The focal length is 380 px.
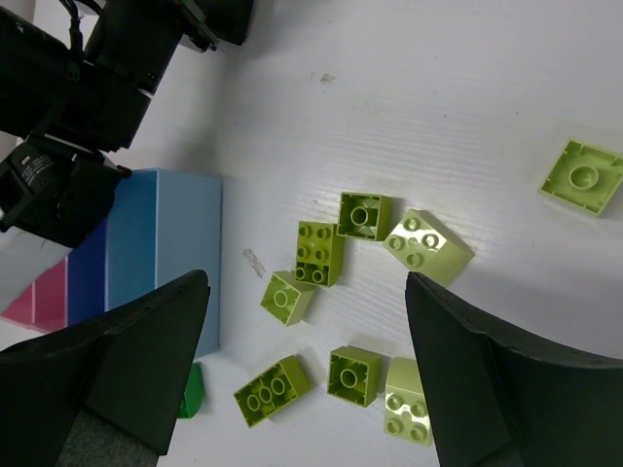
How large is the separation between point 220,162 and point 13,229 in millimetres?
172

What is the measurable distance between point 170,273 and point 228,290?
0.062m

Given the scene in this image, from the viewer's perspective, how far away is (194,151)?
1.284 ft

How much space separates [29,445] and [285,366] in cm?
25.0

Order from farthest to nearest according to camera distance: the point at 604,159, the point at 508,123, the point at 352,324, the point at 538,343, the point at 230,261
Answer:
the point at 230,261 > the point at 352,324 > the point at 508,123 > the point at 604,159 > the point at 538,343

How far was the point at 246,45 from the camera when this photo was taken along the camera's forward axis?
355 mm

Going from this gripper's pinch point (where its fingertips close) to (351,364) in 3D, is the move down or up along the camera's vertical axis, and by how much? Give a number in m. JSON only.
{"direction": "down", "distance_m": 0.078}

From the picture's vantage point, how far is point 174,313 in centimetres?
11.6

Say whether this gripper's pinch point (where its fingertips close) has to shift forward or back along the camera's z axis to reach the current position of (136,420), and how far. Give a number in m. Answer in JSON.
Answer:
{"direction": "back", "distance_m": 0.056}

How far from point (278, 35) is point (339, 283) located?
8.77 inches

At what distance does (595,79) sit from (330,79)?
0.178m

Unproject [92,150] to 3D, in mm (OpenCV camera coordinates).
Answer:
(-179, -63, 297)

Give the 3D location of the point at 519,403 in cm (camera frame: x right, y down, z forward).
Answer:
(3.3, 2.9, 6.3)

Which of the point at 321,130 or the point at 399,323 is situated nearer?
the point at 399,323

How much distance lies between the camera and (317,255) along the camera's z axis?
28.7cm

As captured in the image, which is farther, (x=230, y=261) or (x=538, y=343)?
(x=230, y=261)

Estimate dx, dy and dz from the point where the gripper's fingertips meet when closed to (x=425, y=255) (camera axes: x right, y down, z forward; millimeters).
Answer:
(74, -3, 96)

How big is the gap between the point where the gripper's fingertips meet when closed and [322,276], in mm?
134

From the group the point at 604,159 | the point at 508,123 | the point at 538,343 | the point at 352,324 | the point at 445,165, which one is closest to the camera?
the point at 538,343

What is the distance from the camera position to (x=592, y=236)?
0.214m

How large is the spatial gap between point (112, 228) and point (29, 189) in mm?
86

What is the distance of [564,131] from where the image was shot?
0.727 ft

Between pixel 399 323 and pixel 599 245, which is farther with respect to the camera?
pixel 399 323

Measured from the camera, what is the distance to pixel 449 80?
0.257m

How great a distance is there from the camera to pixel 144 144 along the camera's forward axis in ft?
1.432

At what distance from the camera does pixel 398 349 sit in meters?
0.272

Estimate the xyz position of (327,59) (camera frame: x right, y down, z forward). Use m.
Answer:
(0.006, -0.139, 0.309)
